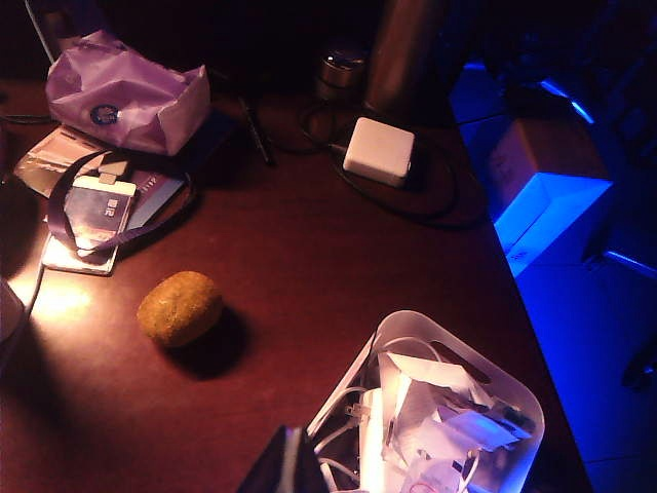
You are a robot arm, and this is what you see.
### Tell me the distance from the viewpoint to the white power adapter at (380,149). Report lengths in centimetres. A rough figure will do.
58 cm

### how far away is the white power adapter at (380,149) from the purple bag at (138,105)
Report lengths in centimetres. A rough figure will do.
28 cm

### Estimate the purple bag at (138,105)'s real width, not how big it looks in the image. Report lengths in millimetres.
95 mm

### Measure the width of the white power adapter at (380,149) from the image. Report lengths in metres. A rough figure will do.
0.08 m

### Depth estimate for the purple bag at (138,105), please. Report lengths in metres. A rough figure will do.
0.48 m

